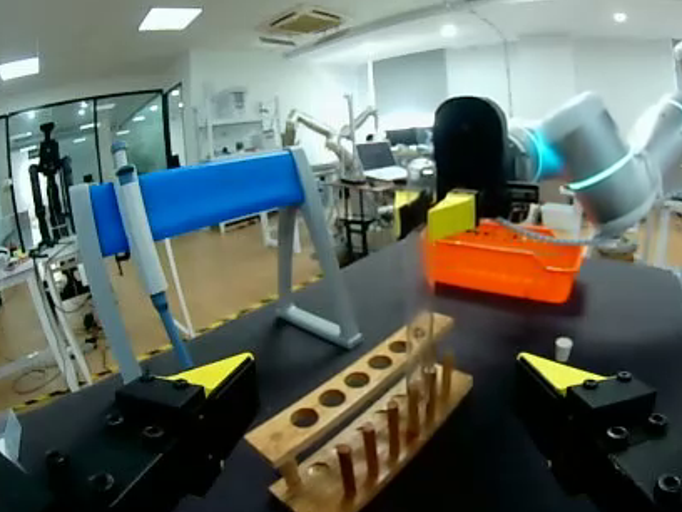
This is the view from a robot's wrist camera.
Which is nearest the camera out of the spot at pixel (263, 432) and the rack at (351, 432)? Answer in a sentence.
From the camera's viewpoint, the closer of the spot at pixel (263, 432) and the rack at (351, 432) is the spot at pixel (263, 432).

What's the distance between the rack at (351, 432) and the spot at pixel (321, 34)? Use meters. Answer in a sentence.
From the rack at (351, 432) to the spot at pixel (321, 34) it is 5.26 metres.

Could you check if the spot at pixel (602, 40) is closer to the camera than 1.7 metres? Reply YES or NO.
NO

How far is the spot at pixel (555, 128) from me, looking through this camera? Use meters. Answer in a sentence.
The z-distance from the camera to the spot at pixel (555, 128) is 0.36 metres.

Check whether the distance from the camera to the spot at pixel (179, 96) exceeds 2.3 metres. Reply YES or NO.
YES

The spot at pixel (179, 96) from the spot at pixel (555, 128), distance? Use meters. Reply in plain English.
Straight-line distance, the spot at pixel (179, 96) to the spot at pixel (555, 128): 5.66 metres.

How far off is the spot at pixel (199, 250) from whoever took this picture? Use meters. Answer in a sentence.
From the look of it, the spot at pixel (199, 250) is 3.79 metres from the camera.

